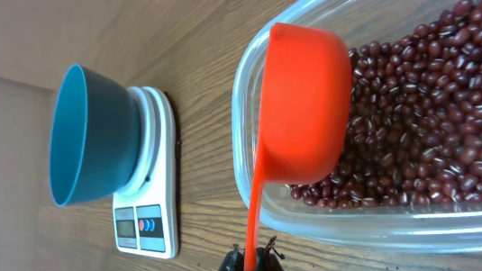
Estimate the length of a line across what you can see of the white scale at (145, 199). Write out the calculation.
Real size ≈ 20.9 cm
Edges: (143, 86), (145, 255)
Apparent size = √((145 − 143)² + (255 − 86)²) = 169 px
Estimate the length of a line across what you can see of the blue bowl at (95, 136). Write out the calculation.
Real size ≈ 13.8 cm
Edges: (86, 201), (104, 77)
Apparent size = √((104 − 86)² + (201 − 77)²) = 125 px
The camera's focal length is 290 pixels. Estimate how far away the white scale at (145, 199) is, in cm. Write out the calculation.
Depth = focal length × real size ÷ apparent size = 290 × 20.9 ÷ 169 = 35.9 cm
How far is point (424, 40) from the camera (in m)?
0.148
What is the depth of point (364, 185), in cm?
15.5
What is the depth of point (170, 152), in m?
0.341
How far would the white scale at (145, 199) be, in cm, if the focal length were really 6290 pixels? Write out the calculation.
Depth = focal length × real size ÷ apparent size = 6290 × 20.9 ÷ 169 = 777.9 cm
